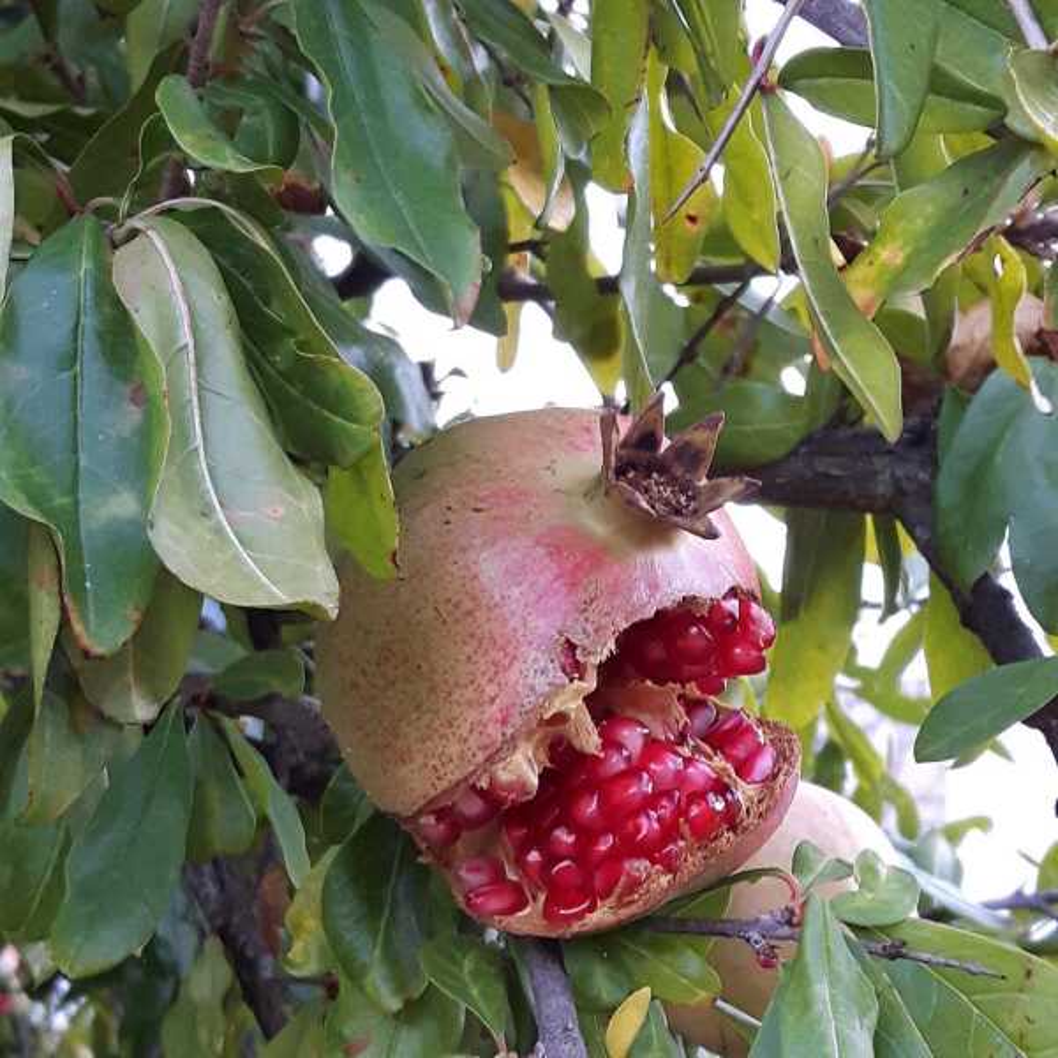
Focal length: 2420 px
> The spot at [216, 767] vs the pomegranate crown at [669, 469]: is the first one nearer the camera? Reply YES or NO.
NO
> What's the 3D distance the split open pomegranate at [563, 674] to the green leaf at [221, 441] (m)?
0.073
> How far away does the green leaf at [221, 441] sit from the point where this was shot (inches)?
14.5
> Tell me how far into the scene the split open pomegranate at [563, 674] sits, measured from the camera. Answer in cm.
40.2
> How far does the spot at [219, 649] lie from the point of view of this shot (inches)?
21.2
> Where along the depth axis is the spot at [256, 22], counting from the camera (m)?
0.449
